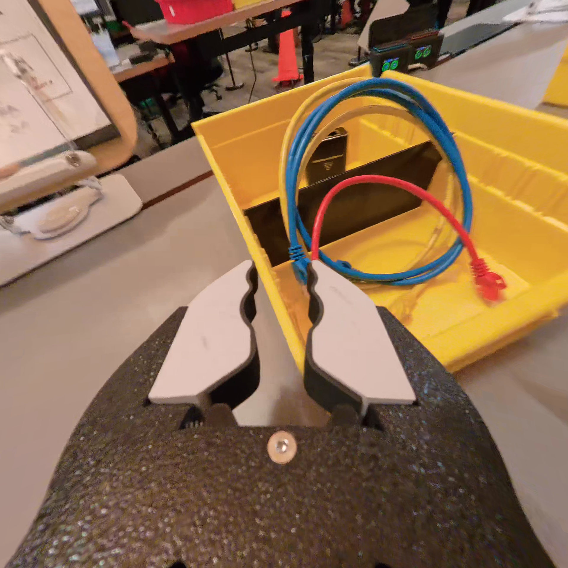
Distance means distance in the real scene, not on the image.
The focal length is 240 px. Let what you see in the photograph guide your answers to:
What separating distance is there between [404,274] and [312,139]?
0.129 meters

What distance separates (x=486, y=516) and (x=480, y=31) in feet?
3.351

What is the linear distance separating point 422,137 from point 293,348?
9.91 inches

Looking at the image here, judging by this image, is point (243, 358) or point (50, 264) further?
point (50, 264)

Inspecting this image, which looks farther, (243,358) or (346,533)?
(243,358)

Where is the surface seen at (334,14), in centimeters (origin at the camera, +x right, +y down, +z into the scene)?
(83.9, -448.3, 396.2)

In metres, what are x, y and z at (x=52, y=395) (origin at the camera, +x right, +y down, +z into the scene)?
(-0.203, 0.098, 0.209)

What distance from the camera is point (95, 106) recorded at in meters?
0.245

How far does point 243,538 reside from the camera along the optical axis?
3.8 centimetres

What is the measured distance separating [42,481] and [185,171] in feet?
1.355

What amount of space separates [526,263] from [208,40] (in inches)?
69.81

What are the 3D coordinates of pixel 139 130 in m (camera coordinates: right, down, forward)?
(-1.582, -1.676, 2.604)

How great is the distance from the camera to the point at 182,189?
14.90 inches

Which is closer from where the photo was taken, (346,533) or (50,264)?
(346,533)

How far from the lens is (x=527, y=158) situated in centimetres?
17.1

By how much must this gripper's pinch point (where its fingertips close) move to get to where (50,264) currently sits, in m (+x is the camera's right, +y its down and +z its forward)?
(-0.313, -0.015, 0.176)

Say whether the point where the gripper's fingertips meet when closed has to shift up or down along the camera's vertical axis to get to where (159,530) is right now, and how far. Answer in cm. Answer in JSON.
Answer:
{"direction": "down", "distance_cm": 5.1}

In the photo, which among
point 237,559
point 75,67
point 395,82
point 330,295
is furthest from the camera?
point 75,67

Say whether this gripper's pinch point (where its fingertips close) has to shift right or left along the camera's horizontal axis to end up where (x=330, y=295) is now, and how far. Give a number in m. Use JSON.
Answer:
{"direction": "right", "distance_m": 0.020}

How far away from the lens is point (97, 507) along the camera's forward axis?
4.1 cm

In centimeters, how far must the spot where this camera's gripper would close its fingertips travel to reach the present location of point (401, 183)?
11.6

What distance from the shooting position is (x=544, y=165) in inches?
6.52

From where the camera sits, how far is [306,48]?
178.5cm

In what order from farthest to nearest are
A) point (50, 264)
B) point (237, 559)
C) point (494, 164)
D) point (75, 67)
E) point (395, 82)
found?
point (50, 264) → point (75, 67) → point (494, 164) → point (395, 82) → point (237, 559)

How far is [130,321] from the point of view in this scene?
0.796 ft

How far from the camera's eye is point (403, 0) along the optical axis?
2.149 meters

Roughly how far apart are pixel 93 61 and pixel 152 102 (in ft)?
10.066
